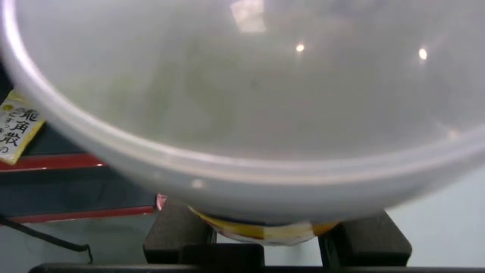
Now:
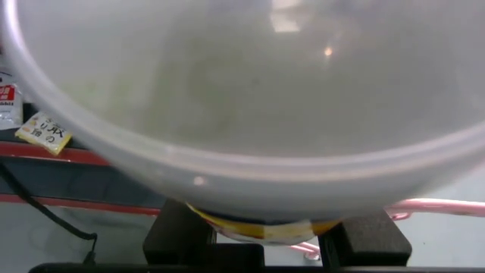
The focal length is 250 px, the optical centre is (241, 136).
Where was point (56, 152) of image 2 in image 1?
[12, 162]
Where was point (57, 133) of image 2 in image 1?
[11, 142]
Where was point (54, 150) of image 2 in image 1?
[9, 160]
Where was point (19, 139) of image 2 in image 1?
out of view
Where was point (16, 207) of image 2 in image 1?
out of view
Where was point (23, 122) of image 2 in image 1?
out of view
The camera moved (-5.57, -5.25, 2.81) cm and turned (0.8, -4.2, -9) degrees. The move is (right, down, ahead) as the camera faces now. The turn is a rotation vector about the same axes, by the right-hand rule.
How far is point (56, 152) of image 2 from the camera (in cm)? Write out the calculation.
In image 1: (12, 162)
Lens distortion: small
Without the rotation = (12, 162) rotated by (-0.8, 4.2, 9) degrees = (42, 131)
Disparity in y = 131 - 152 = -21 px
Pixels from centre = 131 - 136 = -5 px
Depth = (focal length × move down - pixels from centre × move ahead) / disparity = (250 × (-5.25) - (-5) × 2.81) / (-21) = (-1312.5 - (-14.05)) / (-21) = -1298.45 / (-21) = 61.8 cm
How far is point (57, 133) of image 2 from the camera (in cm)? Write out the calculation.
In image 1: (11, 142)
Lens distortion: small
Without the rotation = (11, 142) rotated by (-0.8, 4.2, 9) degrees = (44, 113)
Disparity in y = 113 - 133 = -20 px
Pixels from centre = 113 - 136 = -23 px
Depth = (focal length × move down - pixels from centre × move ahead) / disparity = (250 × (-5.25) - (-23) × 2.81) / (-20) = (-1312.5 - (-64.63)) / (-20) = -1247.87 / (-20) = 62.4 cm
